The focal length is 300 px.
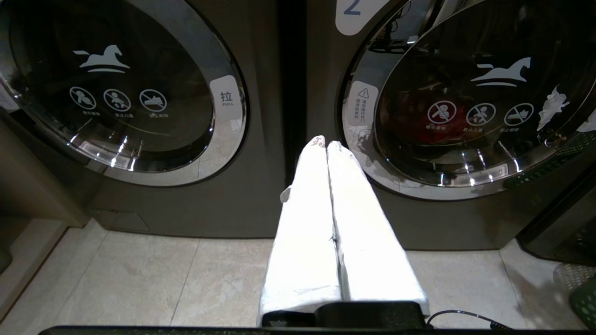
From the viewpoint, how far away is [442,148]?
67.4 centimetres

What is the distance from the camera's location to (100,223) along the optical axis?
102.9 centimetres

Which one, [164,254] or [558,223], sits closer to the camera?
[558,223]

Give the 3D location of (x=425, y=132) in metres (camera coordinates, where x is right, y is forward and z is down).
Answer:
(0.277, 0.642, -0.080)

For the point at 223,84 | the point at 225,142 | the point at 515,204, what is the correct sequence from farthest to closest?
the point at 515,204
the point at 225,142
the point at 223,84

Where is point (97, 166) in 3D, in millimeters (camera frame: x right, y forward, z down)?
(-501, 770, -9)

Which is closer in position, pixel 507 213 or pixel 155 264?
pixel 507 213

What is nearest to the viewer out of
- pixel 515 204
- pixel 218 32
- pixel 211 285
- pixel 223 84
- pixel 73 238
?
pixel 218 32

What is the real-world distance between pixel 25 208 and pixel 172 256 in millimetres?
526

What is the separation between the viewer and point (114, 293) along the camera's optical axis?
0.94 meters

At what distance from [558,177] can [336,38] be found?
2.101ft

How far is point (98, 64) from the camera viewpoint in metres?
0.58

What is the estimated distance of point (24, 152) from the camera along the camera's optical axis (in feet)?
2.62

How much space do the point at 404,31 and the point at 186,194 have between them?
679 millimetres

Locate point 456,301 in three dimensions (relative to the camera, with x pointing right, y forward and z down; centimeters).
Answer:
(47.6, 88.8, 39.0)

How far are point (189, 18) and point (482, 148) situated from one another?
0.64 m

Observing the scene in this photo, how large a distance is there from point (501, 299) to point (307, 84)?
854 mm

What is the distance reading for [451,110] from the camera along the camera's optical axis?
0.59m

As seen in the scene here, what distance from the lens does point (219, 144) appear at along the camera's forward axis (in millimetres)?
710

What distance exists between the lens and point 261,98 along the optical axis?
0.63m

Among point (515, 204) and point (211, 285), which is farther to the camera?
point (211, 285)

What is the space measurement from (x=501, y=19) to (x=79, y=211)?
1.25m

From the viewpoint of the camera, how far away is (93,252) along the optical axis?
1.04 meters
